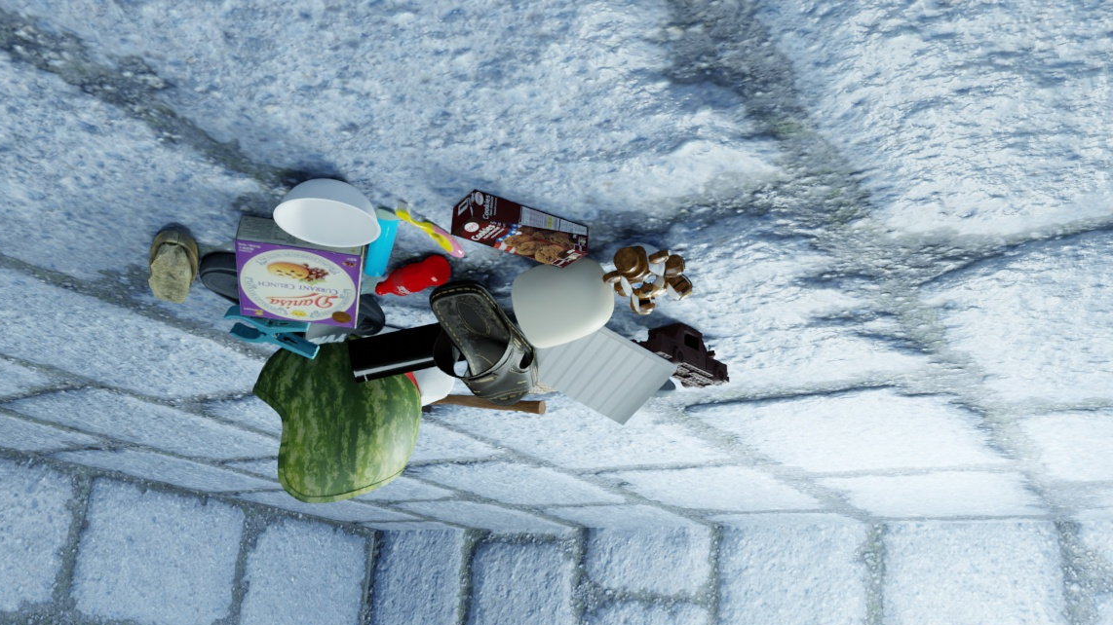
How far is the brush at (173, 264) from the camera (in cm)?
113.0
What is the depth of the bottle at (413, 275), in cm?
110.9
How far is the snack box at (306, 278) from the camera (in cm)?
107.0
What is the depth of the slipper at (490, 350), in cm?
117.0
